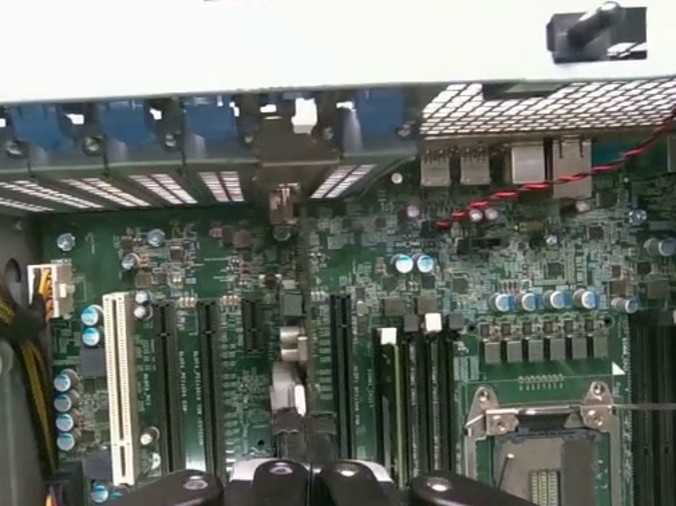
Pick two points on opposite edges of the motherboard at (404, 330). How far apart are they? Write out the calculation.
Real size ≈ 26.7 cm
Endpoints: (73, 312), (633, 344)
Size in pixels = √((633 − 73)² + (344 − 312)²) = 561 px
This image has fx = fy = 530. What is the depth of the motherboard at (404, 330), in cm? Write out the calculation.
Distance = focal length × real size ÷ size in pixels = 530 × 26.7 ÷ 561 = 25.2 cm
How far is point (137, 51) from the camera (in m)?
0.095
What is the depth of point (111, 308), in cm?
23.2
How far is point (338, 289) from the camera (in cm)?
24.7
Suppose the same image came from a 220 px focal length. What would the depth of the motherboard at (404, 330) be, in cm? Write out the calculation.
Distance = focal length × real size ÷ size in pixels = 220 × 26.7 ÷ 561 = 10.5 cm
